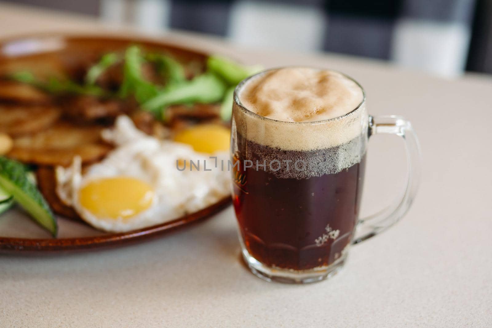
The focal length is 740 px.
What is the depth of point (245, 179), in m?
0.44
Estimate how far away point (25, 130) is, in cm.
59.3
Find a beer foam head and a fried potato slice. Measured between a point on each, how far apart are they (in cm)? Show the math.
Beer foam head: at (299, 108), depth ≈ 42.1 cm
Fried potato slice: at (60, 145), depth ≈ 59.1 cm
Offset across the image ≈ 17.9 cm
Depth offset = 59.1 - 42.1 = 17.0 cm
Total distance = √(offset across the image² + depth offset²) = √(17.9² + 17.0²) = 24.7 cm
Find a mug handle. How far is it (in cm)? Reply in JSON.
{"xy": [412, 181], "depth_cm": 45.7}
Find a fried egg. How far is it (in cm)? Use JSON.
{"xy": [147, 178], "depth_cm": 52.2}
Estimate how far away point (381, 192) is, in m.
0.54
